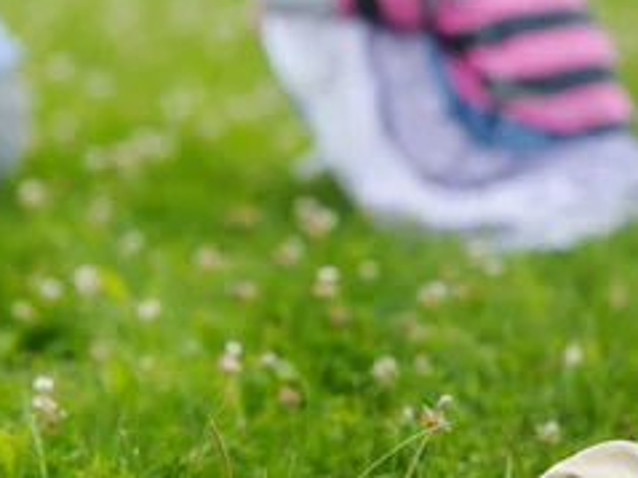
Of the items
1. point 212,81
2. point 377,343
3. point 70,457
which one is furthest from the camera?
point 212,81

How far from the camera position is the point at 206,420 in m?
3.42

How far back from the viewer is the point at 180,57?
26.5ft

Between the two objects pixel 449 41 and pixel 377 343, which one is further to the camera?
pixel 449 41

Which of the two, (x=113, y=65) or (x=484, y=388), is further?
(x=113, y=65)

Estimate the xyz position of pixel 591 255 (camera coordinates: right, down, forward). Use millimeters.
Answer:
(714, 42, 4807)

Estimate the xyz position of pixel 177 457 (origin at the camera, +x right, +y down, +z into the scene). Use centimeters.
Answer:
(-25, 39, 329)

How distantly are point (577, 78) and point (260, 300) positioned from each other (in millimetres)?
1626

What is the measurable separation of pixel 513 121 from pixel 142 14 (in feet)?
13.8

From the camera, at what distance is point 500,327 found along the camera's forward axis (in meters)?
4.09

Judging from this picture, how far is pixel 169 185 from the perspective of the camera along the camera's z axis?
5522mm

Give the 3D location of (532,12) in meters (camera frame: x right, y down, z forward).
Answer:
(0.64, -0.68, 5.44)

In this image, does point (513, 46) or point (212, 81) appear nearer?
point (513, 46)

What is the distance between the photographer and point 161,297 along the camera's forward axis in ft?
14.1

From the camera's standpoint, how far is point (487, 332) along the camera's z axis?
4.06 metres

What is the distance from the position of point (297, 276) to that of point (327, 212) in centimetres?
71

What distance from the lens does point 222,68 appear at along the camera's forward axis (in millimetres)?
7885

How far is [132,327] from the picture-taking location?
410 cm

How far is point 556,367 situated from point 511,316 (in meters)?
0.33

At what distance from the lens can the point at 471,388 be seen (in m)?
3.67

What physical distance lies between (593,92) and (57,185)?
1632 mm

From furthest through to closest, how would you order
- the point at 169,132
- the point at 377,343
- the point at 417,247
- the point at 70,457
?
the point at 169,132 > the point at 417,247 > the point at 377,343 > the point at 70,457

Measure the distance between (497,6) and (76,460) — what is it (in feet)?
8.50
